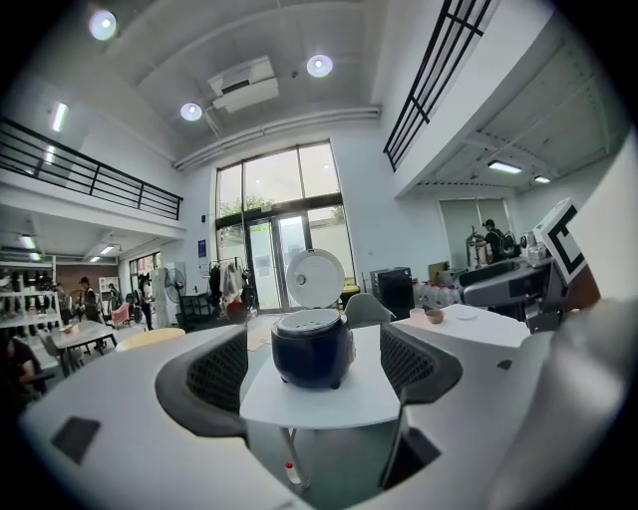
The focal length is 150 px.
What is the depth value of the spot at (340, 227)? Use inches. 156.2in
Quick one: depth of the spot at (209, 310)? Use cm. 387.9cm
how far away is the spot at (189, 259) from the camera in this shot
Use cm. 412.3cm
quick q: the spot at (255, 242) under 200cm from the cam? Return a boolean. false
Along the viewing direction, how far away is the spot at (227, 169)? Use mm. 4546mm
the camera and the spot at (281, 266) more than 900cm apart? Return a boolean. false
